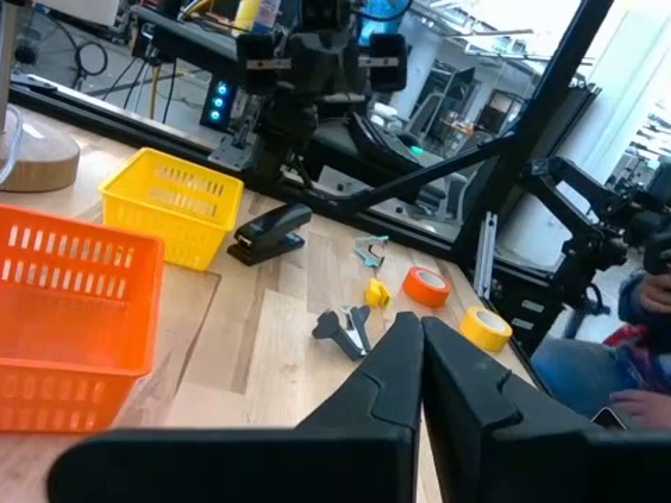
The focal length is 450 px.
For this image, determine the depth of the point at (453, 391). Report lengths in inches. 2.8in
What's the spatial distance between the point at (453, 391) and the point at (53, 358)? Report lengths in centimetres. 29.9cm
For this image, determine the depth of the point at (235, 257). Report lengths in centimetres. 50.9cm
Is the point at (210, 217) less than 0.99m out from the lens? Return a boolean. true
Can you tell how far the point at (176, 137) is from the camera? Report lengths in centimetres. 77.3cm
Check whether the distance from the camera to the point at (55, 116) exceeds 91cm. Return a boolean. false
